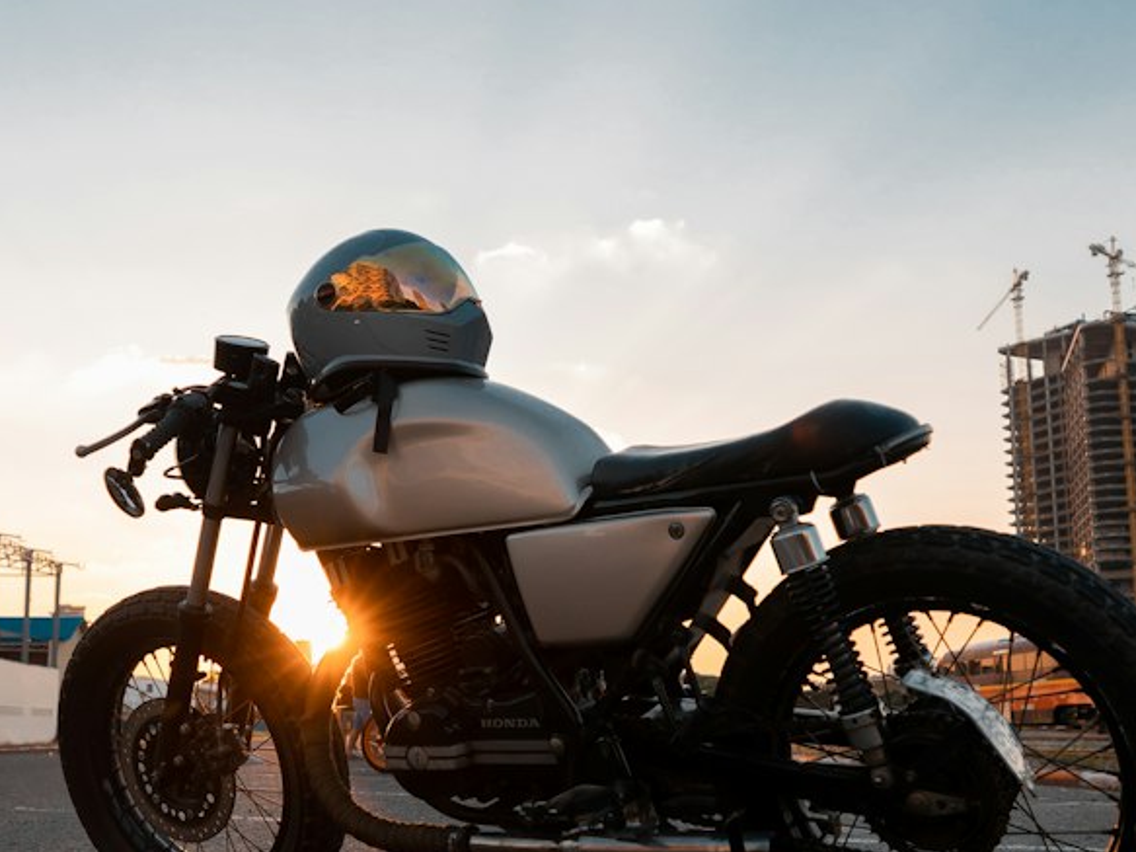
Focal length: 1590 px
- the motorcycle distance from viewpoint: 2.3 metres
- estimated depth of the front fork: 2.8 metres
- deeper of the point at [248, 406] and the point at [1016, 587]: The point at [248, 406]
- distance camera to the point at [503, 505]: 2.4 metres
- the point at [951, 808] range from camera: 2.1 metres
